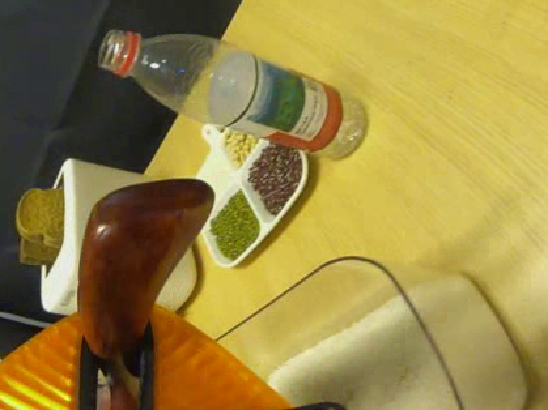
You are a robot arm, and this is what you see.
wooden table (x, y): (453, 18)
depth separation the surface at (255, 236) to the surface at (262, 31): 10 cm
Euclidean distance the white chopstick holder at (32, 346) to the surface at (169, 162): Can't see any white chopstick holder
